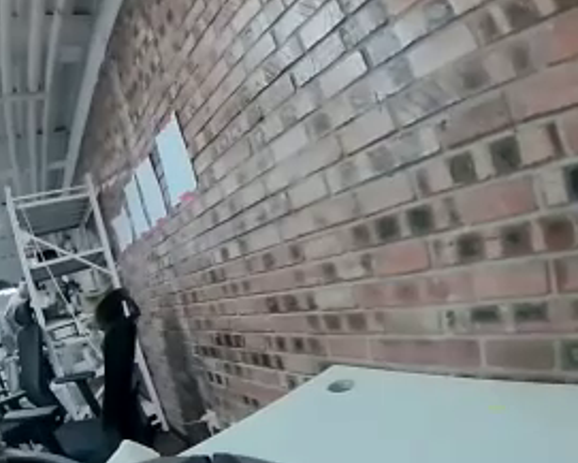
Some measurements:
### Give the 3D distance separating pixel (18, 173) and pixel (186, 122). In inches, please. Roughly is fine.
113

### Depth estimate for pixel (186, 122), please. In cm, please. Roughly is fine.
107

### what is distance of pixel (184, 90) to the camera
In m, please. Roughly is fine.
1.04

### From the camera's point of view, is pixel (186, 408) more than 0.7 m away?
Yes.

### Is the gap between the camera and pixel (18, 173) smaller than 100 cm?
No.

